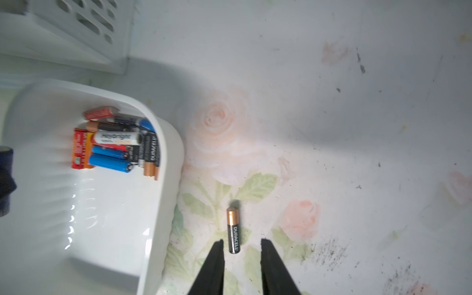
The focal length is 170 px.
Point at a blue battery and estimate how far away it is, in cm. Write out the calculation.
Pixel: (99, 160)
Opposite edges: (89, 158), (132, 167)
Apparent size = √((132 - 89)² + (167 - 158)²) = 44 px
Actual size ≈ 5.3 cm
Depth = focal length × actual size / apparent size = 170 × 5.3 / 44 = 20.5 cm
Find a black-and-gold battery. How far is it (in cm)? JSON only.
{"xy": [231, 211], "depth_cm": 19.2}
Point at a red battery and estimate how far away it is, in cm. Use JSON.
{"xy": [79, 132], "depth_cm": 20.4}
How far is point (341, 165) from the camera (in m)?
0.190
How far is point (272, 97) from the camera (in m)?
0.196
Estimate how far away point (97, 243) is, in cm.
22.2
